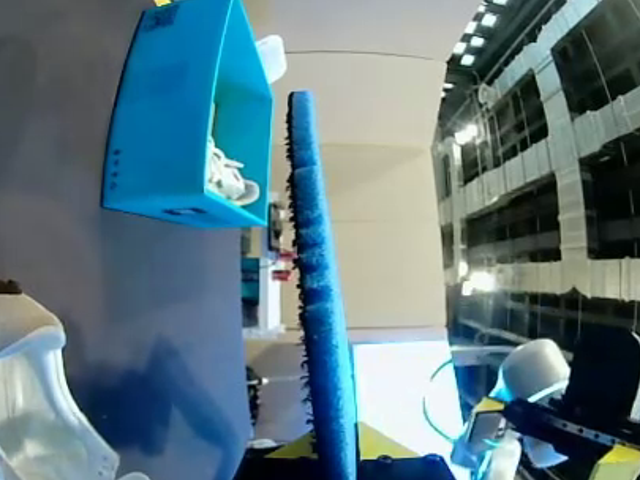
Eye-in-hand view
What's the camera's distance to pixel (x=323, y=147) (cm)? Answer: 269.4cm
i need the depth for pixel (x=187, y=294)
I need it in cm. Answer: 59.2cm
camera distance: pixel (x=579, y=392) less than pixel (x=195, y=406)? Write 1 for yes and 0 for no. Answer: 1
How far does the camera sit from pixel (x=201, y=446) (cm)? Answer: 56.1cm
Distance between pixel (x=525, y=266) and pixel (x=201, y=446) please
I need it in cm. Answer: 623.0cm
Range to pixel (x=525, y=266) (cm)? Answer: 532.1cm
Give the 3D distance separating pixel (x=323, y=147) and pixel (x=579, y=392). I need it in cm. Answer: 266.7cm
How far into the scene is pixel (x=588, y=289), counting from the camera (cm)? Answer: 379.3cm
